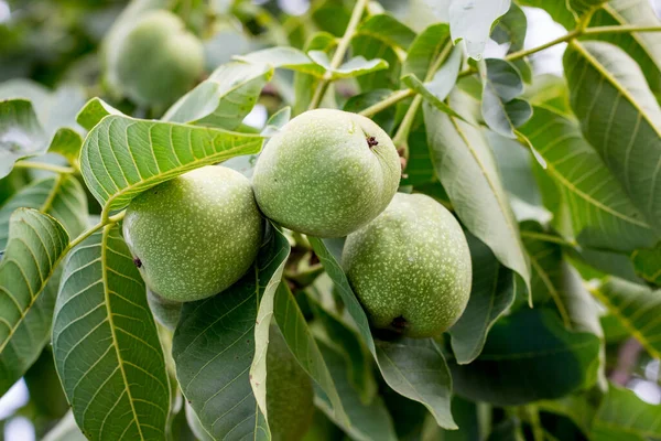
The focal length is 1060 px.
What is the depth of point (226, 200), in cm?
34.6
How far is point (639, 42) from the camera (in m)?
0.443
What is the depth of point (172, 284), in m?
0.344
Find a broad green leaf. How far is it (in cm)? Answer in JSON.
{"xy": [476, 184], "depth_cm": 39.6}
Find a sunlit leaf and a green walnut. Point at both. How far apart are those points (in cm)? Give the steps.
Sunlit leaf: pixel (151, 156), depth ≈ 32.6 cm
Green walnut: pixel (326, 173), depth ≈ 33.5 cm
Difference across the image ≈ 5.4 cm
Depth difference = 33.5 - 32.6 = 0.9 cm
Straight-line distance = √(difference across the image² + depth difference²) = √(5.4² + 0.9²) = 5.5 cm
